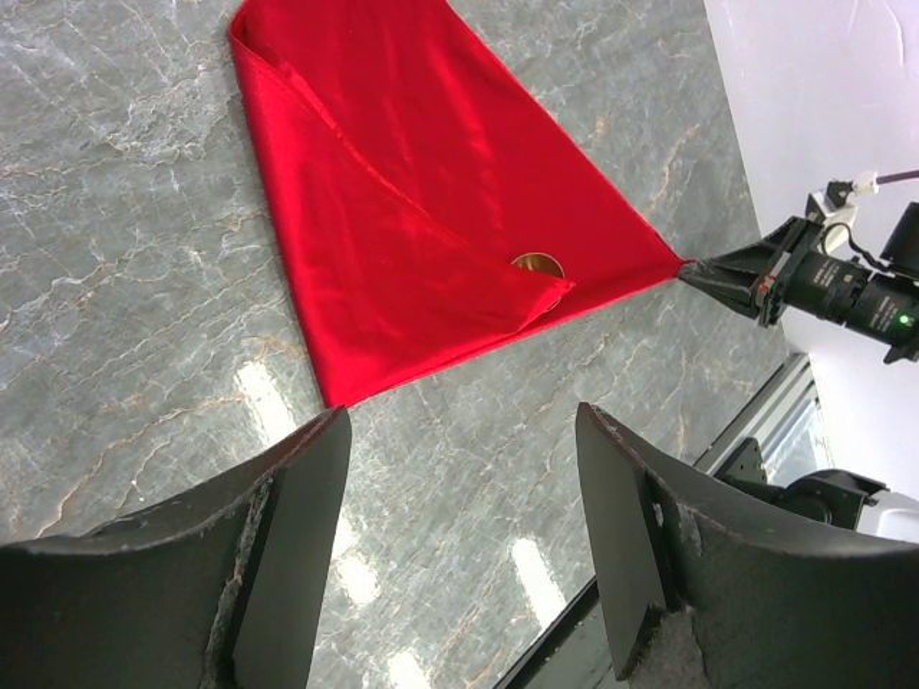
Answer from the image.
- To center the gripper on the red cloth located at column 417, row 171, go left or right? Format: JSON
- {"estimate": "left"}
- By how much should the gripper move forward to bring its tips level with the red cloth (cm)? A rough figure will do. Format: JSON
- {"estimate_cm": 27}
